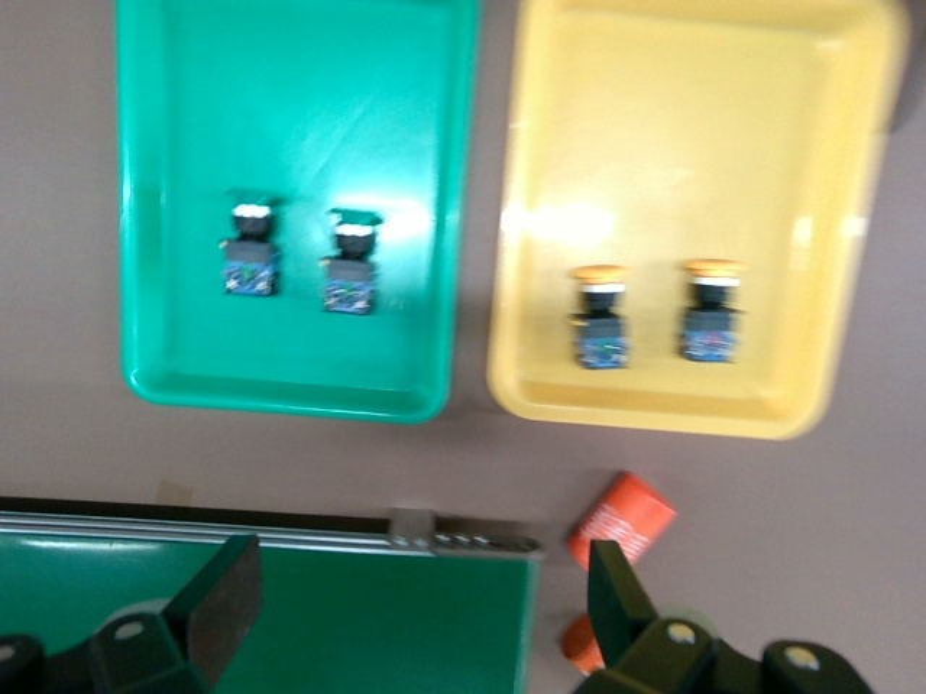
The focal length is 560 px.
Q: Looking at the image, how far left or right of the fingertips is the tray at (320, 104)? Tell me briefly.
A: Probably 97 millimetres to the left.
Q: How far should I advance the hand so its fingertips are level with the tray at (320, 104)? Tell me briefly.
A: That'd be 287 millimetres.
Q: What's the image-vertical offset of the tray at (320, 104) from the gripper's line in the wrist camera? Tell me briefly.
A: The tray at (320, 104) is 214 millimetres up.
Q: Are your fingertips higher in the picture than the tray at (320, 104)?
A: No.
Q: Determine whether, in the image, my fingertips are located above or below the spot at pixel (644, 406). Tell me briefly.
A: The fingertips appear below the spot at pixel (644, 406) in the image.
